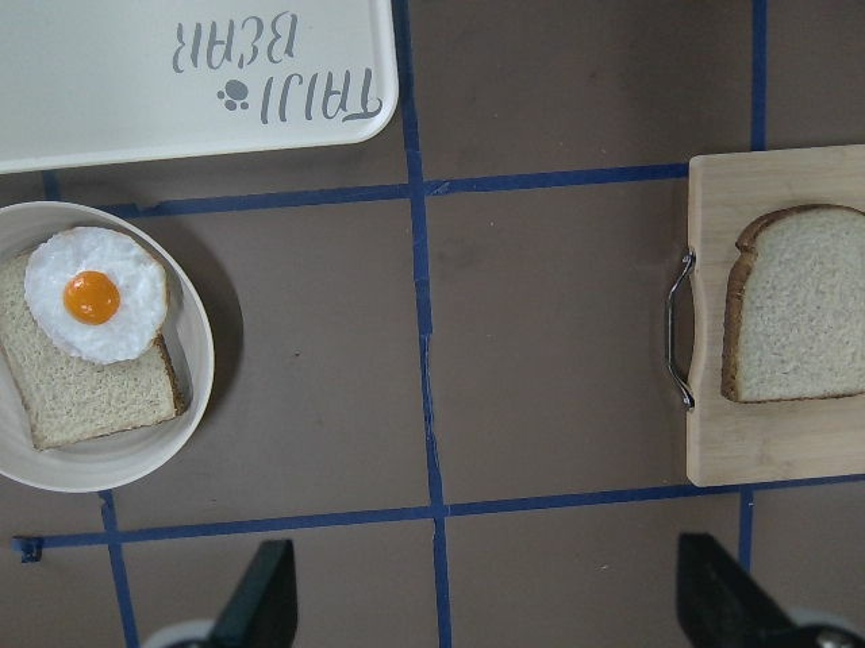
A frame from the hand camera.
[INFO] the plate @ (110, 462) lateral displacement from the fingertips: 0.241 meters to the left
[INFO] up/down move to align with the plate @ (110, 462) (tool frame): 0.070 meters down
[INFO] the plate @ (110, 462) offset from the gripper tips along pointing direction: 0.274 meters
